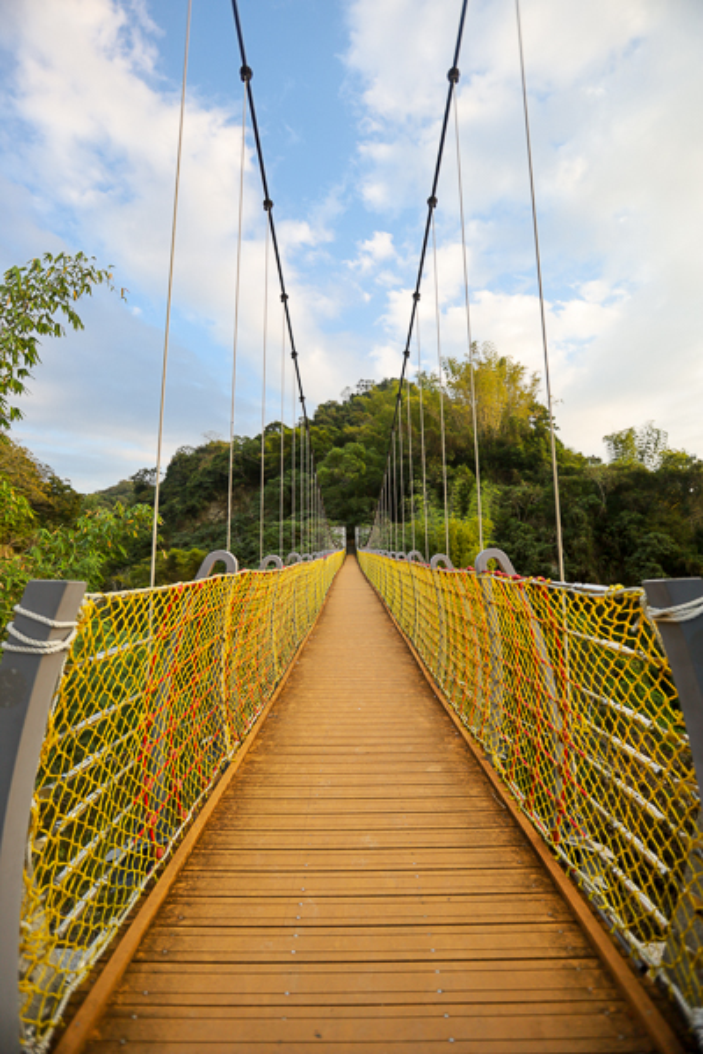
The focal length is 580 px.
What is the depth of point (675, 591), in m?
1.49
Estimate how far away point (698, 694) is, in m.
1.45
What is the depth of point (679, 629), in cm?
147.7
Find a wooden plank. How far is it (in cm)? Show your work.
Pixel: (369, 1028)
Opposite edges: (101, 1028), (628, 1028)
Span in the image = 628 - 101 = 527 px
Actual span ≈ 140.0 cm
Depth = focal length · actual span / span in the image = 580 · 140.0 / 527 = 154.1 cm
